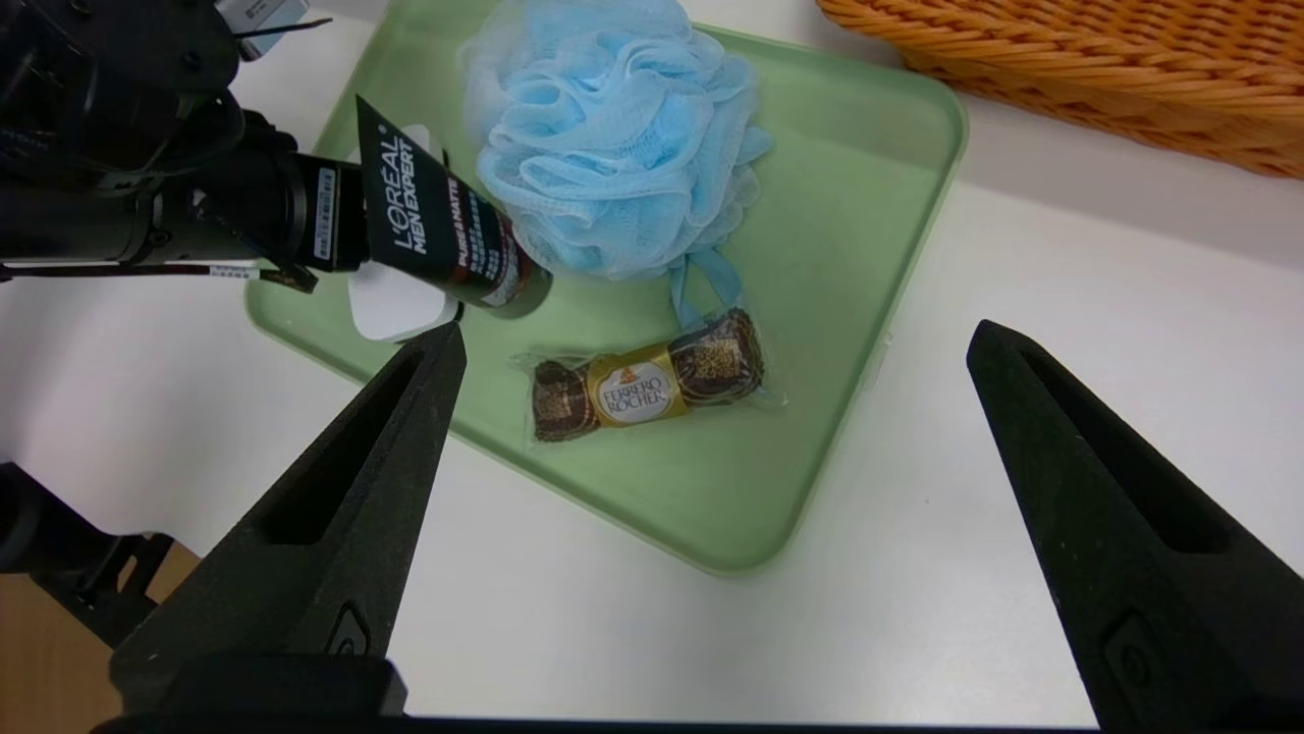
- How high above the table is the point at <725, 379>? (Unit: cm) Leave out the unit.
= 3.1
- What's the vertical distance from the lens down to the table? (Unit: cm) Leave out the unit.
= 32.8
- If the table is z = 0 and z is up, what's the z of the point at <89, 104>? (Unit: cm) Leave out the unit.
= 20.2
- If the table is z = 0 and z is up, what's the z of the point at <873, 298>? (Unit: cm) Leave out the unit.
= 0.0
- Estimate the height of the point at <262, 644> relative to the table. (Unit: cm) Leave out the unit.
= 27.6
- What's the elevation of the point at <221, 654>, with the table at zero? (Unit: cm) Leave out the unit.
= 27.9
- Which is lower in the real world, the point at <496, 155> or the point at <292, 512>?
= point at <496, 155>
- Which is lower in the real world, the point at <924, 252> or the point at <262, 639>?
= point at <924, 252>
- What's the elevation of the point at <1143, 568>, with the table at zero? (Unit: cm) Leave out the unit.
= 24.1
